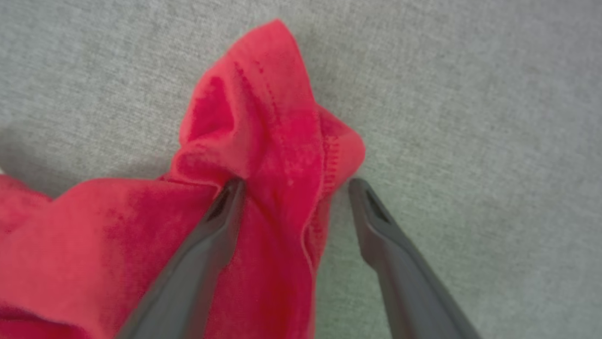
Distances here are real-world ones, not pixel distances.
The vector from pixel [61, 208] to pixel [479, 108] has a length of 15.3 centimetres.
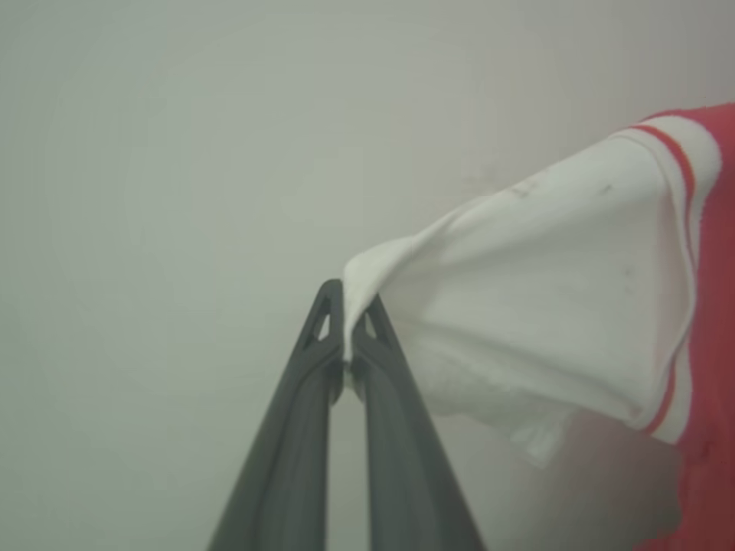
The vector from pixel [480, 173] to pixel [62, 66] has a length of 28.8 centimetres.
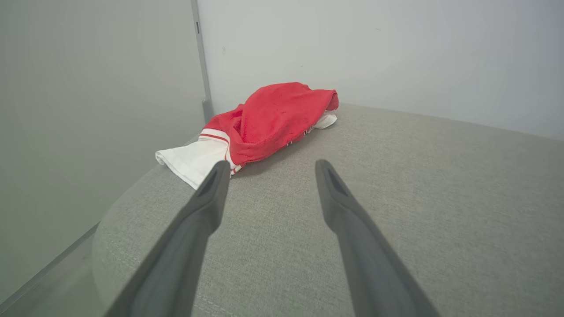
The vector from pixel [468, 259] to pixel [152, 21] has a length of 84.8 centimetres.
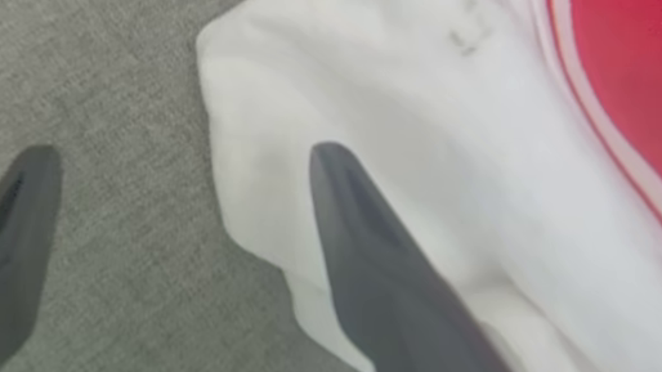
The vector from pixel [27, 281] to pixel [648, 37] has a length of 14.2 centimetres.
